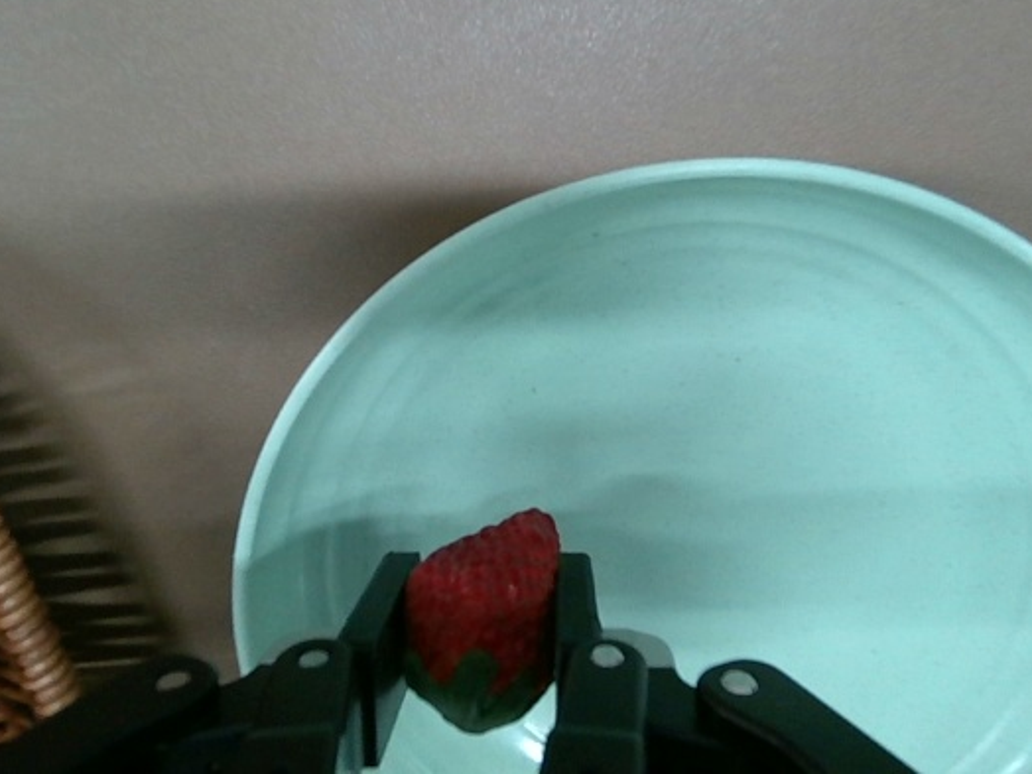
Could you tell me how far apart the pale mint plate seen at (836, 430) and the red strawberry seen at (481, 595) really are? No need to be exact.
86 mm.

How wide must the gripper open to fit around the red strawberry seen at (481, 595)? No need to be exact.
25 mm.

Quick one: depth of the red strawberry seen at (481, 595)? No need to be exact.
132 mm.

